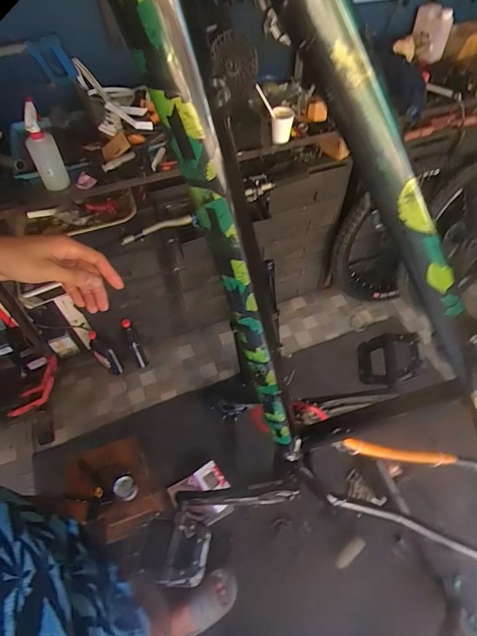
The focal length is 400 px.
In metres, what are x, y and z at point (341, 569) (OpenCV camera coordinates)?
(0.356, 0.871, 1.381)

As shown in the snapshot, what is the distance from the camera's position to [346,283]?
1974 mm

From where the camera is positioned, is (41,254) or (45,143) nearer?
(41,254)

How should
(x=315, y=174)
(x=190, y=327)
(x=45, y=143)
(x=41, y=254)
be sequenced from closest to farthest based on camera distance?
1. (x=41, y=254)
2. (x=45, y=143)
3. (x=315, y=174)
4. (x=190, y=327)

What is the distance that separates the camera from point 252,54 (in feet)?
4.393

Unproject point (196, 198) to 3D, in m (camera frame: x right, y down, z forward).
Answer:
(-0.032, -0.090, 0.301)

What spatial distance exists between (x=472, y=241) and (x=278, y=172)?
3.367 ft

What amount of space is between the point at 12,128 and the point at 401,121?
1.285 m

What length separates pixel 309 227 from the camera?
1695mm

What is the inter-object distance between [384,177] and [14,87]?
1241 mm

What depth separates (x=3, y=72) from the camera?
3.549 ft

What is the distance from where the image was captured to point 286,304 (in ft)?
6.961

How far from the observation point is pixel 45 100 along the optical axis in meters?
1.186

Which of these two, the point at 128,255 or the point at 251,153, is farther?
the point at 128,255

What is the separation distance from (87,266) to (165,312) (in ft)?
3.993

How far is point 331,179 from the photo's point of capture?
1.498 m

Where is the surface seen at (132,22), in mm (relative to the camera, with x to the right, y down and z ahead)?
(-61, -170, 229)

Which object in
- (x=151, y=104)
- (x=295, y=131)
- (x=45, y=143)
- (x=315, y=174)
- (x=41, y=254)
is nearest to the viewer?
(x=41, y=254)

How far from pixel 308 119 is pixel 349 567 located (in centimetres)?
155.1

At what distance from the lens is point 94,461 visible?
1.172m

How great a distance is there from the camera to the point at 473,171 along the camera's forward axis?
4.978ft

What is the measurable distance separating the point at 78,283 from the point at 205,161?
302 mm

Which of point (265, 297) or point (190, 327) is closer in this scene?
point (265, 297)
